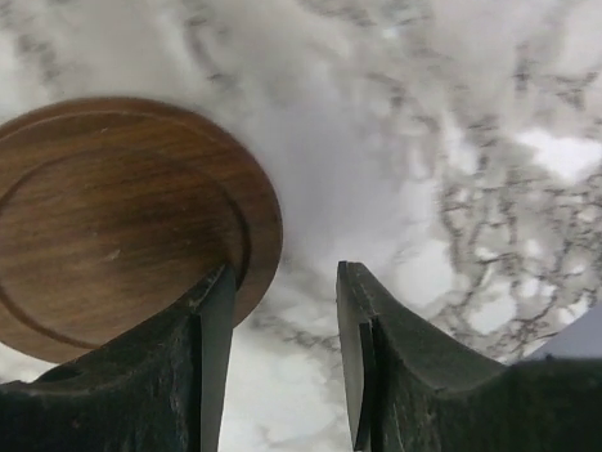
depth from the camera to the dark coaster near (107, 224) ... 13.5 centimeters
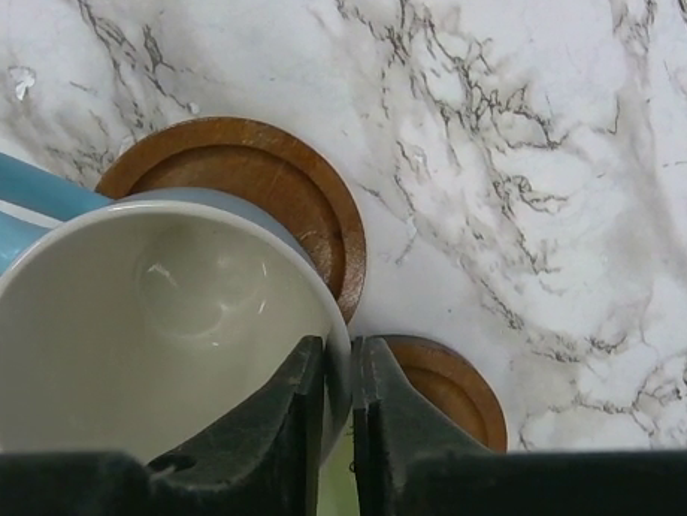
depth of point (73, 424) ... 15.8 centimeters
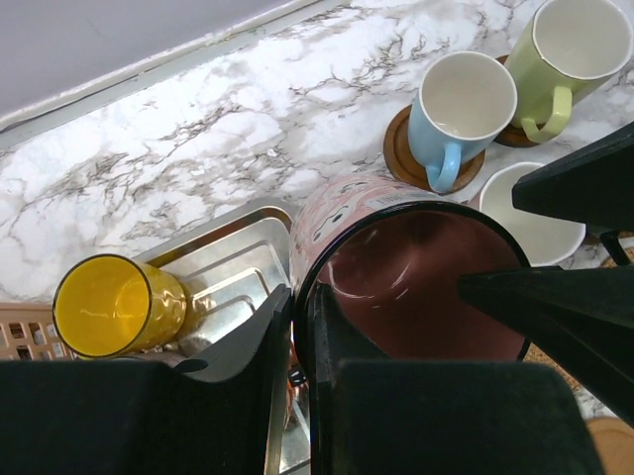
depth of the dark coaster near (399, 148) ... 42.4 centimeters
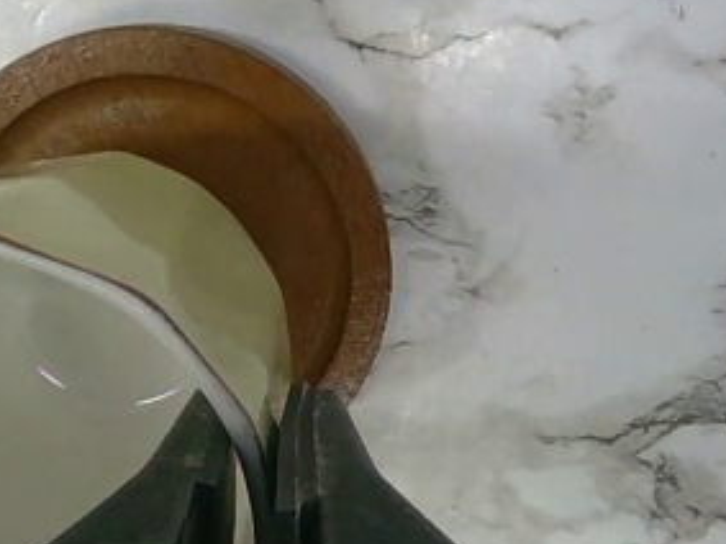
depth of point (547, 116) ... 23.1 centimeters
